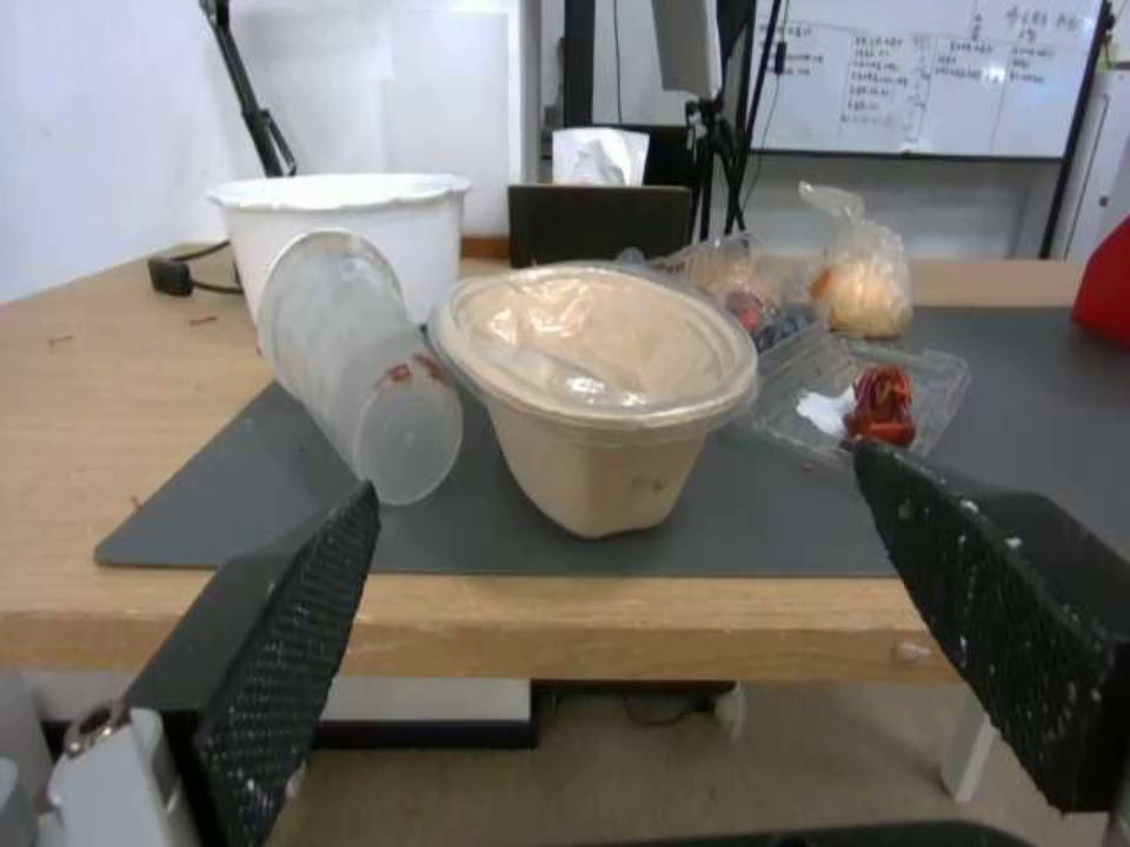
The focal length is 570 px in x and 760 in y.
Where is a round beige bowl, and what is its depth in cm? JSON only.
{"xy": [578, 427], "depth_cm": 23.0}
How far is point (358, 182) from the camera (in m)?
0.607
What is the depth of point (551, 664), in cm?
25.8
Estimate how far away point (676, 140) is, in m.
2.473
